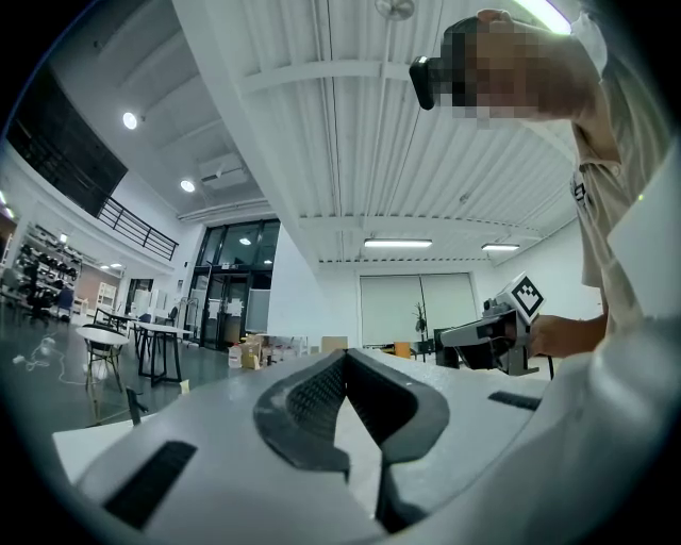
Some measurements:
Between the spot at 408,245 and the spot at 348,333, which is further from where the shot was taken?
=> spot at 348,333
Between the spot at 445,228 and the spot at 416,168, which is further from where the shot was taken?
=> spot at 445,228
Between the spot at 306,124 and the spot at 304,211, which is further from where the shot was taken?
=> spot at 304,211
Give the depth of the spot at 316,261 relative to the camera. I need it in meters.
=> 4.09
Taking depth into account, what's the distance between the spot at 306,124 and the spot at 348,333? I need it in meters.
=> 4.08
